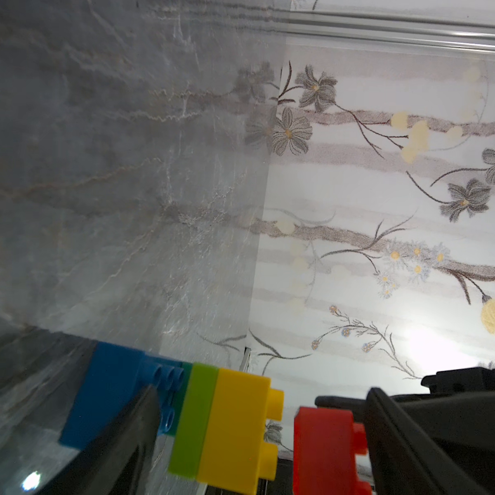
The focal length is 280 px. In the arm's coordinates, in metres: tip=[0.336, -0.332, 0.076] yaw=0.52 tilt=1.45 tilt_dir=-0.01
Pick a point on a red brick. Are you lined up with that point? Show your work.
Red brick: at (321, 454)
Where the gripper would land if lowered vertically: (240, 398)
Offset right in the picture ≈ -0.011 m (measured parallel to the ground, though from here the point appears right of the landing spot)
Offset up in the picture ≈ -0.012 m
Picture right, in the arm's axes = (cos(yaw), sin(yaw)) = (cos(0.52), sin(0.52)) = (0.868, 0.497)
Picture up, in the arm's axes = (-sin(yaw), cos(yaw)) = (-0.497, 0.868)
Move = offset right × picture right + offset up × picture up = -0.011 × (0.868, 0.497) + (-0.012) × (-0.497, 0.868) = (-0.004, -0.016) m
Target = tip + move = (0.336, -0.332) + (-0.004, -0.016) = (0.332, -0.348) m
Length of the move = √((-0.004)² + (-0.016)²) = 0.016 m
Lined up (within 0.02 m)? 0.016 < 0.02, so yes
